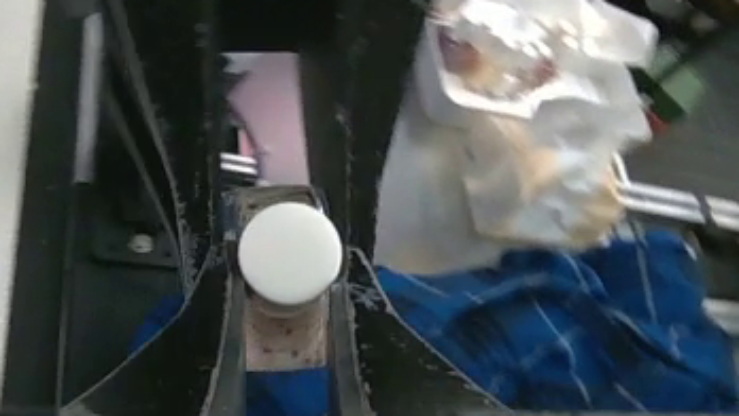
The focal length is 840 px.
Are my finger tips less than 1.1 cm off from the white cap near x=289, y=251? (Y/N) N
